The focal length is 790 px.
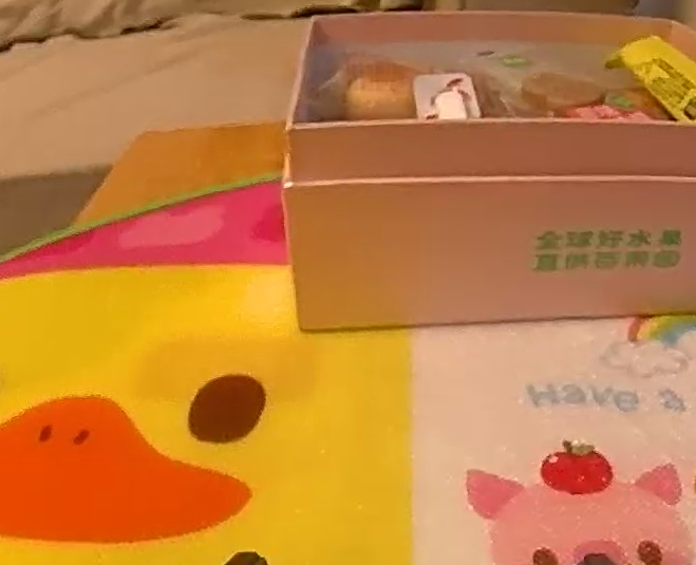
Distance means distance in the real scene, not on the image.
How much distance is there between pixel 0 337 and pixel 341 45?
22.7 cm

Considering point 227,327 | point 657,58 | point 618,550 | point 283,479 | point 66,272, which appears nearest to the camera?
point 618,550

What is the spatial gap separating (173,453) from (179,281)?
99mm

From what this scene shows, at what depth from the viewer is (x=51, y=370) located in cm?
24.8

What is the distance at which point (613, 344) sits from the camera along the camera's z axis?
0.797ft

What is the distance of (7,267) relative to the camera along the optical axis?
1.049 ft

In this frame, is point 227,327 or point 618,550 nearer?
point 618,550

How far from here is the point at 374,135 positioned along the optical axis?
8.98 inches

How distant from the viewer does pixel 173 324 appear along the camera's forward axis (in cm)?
26.9

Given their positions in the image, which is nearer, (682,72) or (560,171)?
(560,171)

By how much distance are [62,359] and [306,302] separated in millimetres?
85

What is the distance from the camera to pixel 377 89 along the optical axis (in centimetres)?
34.1

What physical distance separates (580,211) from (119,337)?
6.18 inches

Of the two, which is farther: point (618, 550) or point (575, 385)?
point (575, 385)

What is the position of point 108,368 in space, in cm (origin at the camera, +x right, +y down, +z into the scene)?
(-7.8, 2.6, 24.8)

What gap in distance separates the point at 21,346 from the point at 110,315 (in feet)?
0.113

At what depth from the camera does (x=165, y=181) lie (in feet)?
1.374

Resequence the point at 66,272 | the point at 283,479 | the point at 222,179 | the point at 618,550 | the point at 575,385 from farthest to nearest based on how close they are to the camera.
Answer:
1. the point at 222,179
2. the point at 66,272
3. the point at 575,385
4. the point at 283,479
5. the point at 618,550

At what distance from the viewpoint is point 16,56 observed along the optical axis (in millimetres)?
1159

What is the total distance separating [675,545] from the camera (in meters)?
0.167

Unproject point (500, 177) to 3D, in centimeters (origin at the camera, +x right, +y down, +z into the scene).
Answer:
(4.5, -3.2, 23.2)

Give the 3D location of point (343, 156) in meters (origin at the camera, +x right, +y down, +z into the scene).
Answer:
(-0.002, -0.037, 0.232)

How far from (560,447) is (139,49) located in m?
0.985
